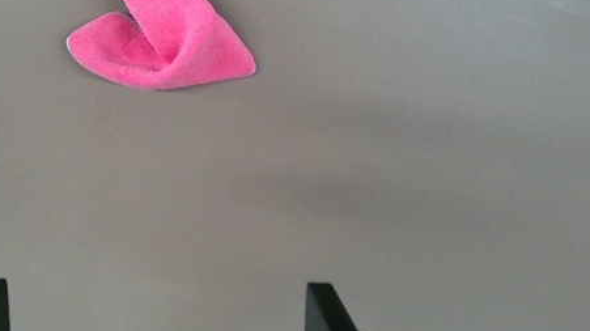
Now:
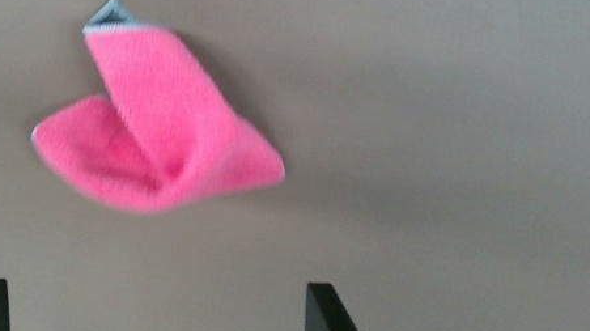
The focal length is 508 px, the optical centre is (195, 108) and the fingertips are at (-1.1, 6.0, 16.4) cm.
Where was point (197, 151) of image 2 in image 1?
[187, 37]
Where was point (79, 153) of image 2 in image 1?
[102, 50]
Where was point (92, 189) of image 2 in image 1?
[111, 73]
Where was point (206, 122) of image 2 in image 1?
[193, 14]
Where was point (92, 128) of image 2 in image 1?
[111, 33]
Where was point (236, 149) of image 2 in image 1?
[215, 37]
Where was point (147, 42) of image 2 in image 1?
out of view
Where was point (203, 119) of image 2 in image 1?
[191, 12]
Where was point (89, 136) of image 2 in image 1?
[109, 39]
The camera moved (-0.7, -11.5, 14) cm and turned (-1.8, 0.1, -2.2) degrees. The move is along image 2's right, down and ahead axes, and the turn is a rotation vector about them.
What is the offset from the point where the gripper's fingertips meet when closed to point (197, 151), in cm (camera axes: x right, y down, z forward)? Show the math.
Match in image 1: (187, 37)
Lens distortion: small
Without the rotation = (187, 37) rotated by (1.8, -0.1, 2.2) degrees = (189, 20)
Shift in y = 20 - 151 = -131 px
Pixels from centre = 20 - 108 = -88 px
Depth = (focal length * move down - pixels from centre * move ahead) / shift = (508 * (-11.5) - (-88) * 14) / (-131) = (-5842 - (-1232)) / (-131) = -4610 / (-131) = 35.2 cm
Right of the camera = (x - centre x) * depth / focal length = (197 - 195) * 35.2 / 508 = 0.1 cm
Down from the camera = (y - centre y) * depth / focal length = (151 - 108) * 35.2 / 508 = 3.0 cm
From the fingertips = (right, down, depth) - fingertips = (0.1, 3.0, 35.2) - (-1.1, 6.0, 16.4) = (1.2, -3.0, 18.8) cm
Between the fingers? no
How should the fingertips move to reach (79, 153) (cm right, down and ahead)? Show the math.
Match in image 1: (102, 50)
Lens distortion: small
Without the rotation = (102, 50) rotated by (1.8, -0.1, 2.2) degrees = (103, 30)
Shift in y = 30 - 153 = -123 px
Pixels from centre = 30 - 108 = -78 px
Depth = (focal length * move down - pixels from centre * move ahead) / shift = (508 * (-11.5) - (-78) * 14) / (-123) = (-5842 - (-1092)) / (-123) = -4750 / (-123) = 38.6 cm
Right of the camera = (x - centre x) * depth / focal length = (79 - 195) * 38.6 / 508 = -8.8 cm
Down from the camera = (y - centre y) * depth / focal length = (153 - 108) * 38.6 / 508 = 3.4 cm
From the fingertips = (right, down, depth) - fingertips = (-8.8, 3.4, 38.6) - (-1.1, 6.0, 16.4) = (-7.7, -2.6, 22.2) cm
Between the fingers? no
